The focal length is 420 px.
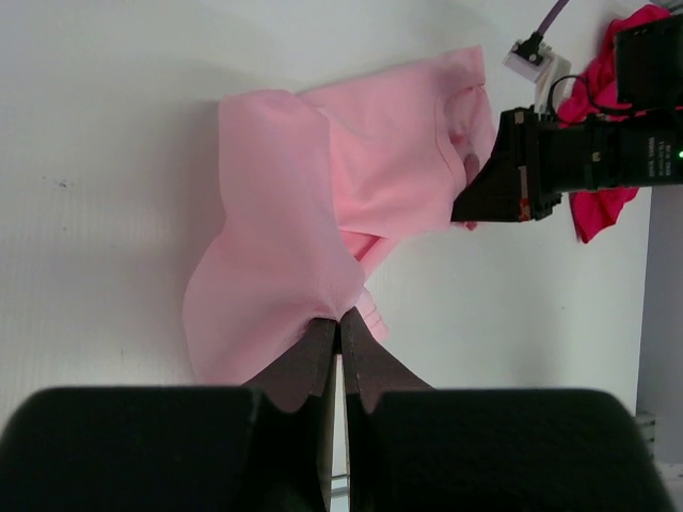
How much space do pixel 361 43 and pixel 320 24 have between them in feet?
0.152

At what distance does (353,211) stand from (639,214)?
1.879 ft

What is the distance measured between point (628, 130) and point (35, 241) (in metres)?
0.452

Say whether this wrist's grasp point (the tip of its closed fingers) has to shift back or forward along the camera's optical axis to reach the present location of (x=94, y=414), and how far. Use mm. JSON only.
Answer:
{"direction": "back", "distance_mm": 117}

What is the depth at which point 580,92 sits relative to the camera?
0.591 metres

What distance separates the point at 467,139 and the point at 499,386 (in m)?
0.332

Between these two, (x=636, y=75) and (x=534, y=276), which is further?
(x=534, y=276)

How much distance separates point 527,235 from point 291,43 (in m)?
0.382

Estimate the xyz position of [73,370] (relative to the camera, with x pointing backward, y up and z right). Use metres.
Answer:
(-0.319, -0.083, -0.208)

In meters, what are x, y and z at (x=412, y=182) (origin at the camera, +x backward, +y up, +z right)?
(-0.424, 0.081, 0.069)

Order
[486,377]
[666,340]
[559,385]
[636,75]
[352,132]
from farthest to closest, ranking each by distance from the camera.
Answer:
[666,340] → [559,385] → [486,377] → [352,132] → [636,75]

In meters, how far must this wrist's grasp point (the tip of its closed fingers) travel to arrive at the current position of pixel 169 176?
0.259

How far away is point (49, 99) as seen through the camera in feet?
1.003

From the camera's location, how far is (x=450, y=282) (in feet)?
1.632

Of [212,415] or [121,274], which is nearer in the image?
[212,415]

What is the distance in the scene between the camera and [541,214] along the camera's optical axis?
37.3 centimetres

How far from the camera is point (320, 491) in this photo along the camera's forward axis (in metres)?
0.067

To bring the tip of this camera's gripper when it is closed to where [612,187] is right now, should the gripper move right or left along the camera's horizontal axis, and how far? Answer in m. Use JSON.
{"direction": "right", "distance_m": 0.219}

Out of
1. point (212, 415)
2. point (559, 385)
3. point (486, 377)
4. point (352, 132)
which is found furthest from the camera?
point (559, 385)

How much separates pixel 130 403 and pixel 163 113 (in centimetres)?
36.1

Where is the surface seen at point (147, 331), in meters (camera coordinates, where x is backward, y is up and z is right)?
(-0.343, -0.056, -0.162)

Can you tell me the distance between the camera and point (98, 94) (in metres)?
0.320

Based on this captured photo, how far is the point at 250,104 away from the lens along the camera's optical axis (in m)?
0.255

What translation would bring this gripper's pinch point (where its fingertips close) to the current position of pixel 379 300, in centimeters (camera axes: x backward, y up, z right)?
(-30.2, -2.3, 4.0)

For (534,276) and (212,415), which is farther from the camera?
(534,276)

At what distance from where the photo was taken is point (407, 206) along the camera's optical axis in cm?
42.1

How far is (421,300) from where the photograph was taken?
47.7 cm
